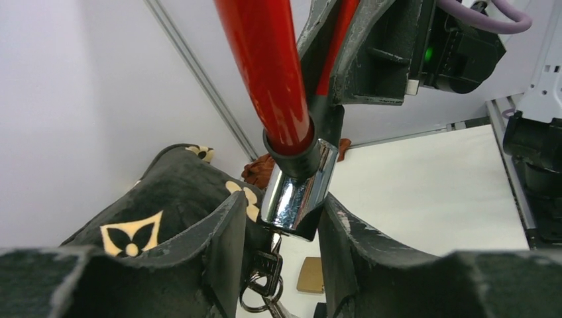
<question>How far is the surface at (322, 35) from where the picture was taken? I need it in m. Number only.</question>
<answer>0.124</answer>
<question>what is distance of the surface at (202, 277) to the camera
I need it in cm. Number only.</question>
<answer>6.6</answer>
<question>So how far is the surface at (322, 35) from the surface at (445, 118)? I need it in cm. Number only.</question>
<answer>73.9</answer>
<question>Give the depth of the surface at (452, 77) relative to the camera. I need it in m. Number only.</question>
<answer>0.246</answer>
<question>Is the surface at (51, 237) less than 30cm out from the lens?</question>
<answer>no</answer>
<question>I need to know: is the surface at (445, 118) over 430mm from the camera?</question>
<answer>yes</answer>
